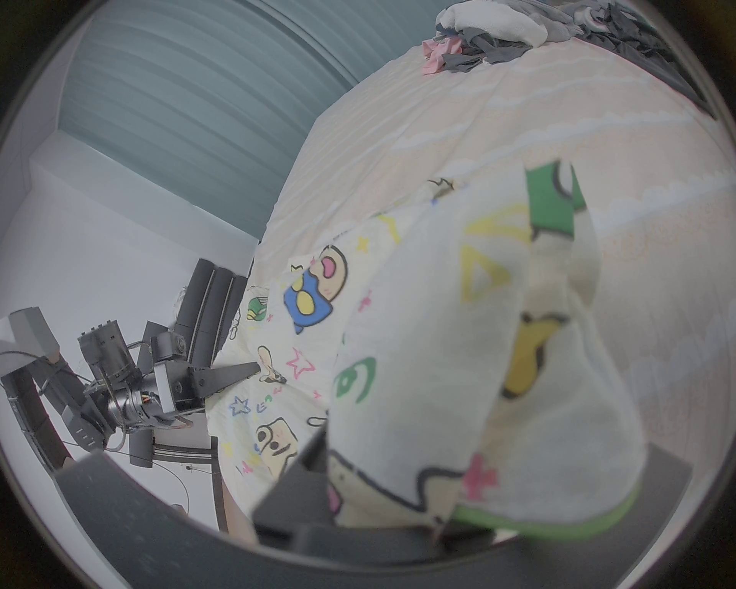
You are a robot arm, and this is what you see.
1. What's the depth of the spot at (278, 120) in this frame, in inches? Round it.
39 inches
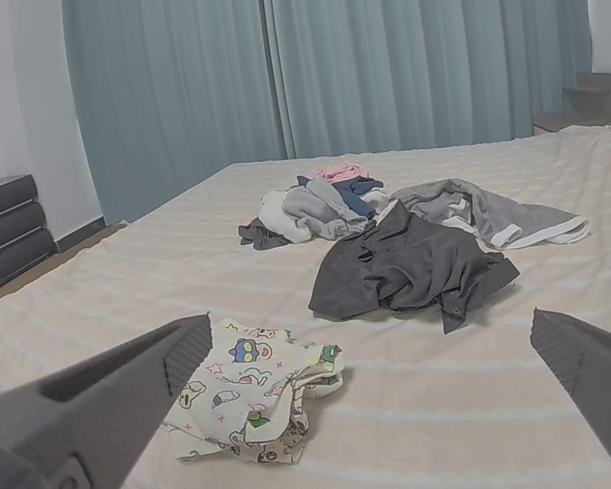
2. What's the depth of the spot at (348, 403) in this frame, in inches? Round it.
16 inches
